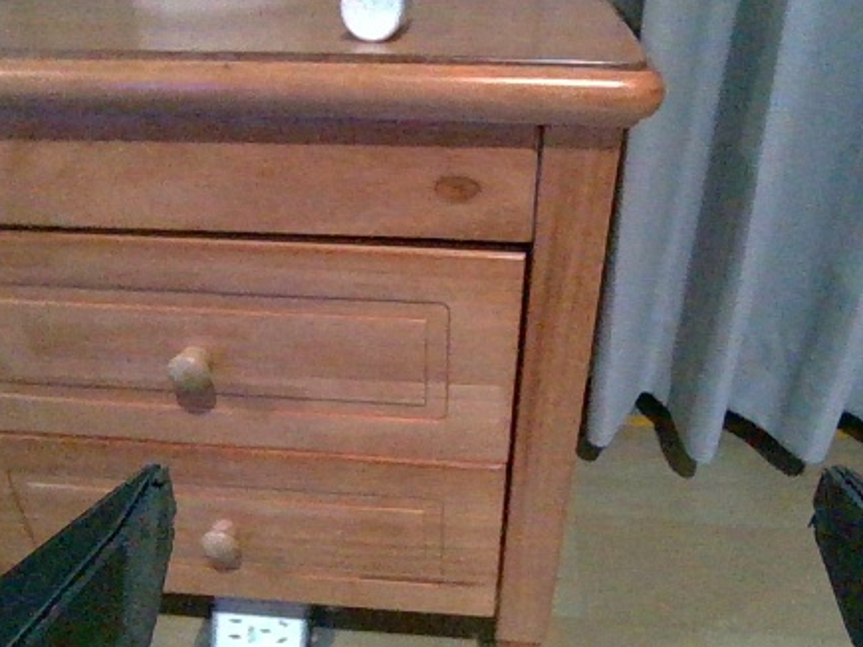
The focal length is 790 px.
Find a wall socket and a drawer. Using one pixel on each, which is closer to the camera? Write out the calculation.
Wall socket: pixel (254, 632), depth ≈ 66.2 cm
Drawer: pixel (330, 348), depth ≈ 45.2 cm
Depths: 45.2 < 66.2
Answer: drawer
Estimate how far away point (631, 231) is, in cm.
74.8
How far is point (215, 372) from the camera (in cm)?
46.8
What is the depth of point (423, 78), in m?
0.356
